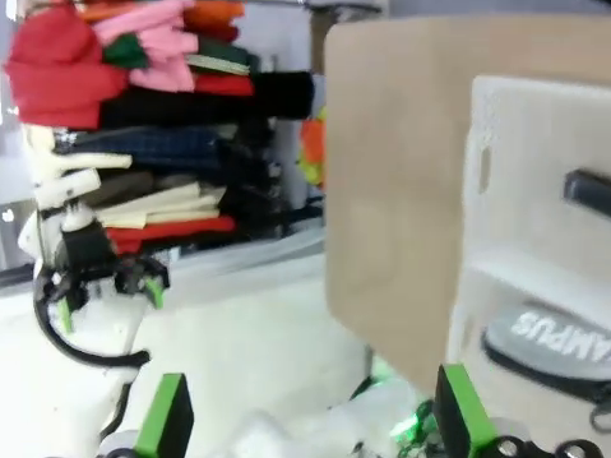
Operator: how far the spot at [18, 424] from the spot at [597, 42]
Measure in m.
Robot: 2.075
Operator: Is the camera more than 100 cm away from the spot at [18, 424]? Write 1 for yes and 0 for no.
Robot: 1
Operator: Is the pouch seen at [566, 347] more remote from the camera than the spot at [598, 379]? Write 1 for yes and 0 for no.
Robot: 1
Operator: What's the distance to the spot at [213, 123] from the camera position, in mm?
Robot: 1712
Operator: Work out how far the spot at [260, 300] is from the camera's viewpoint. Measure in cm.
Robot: 189.5
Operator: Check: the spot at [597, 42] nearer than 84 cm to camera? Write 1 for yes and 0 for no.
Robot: 1
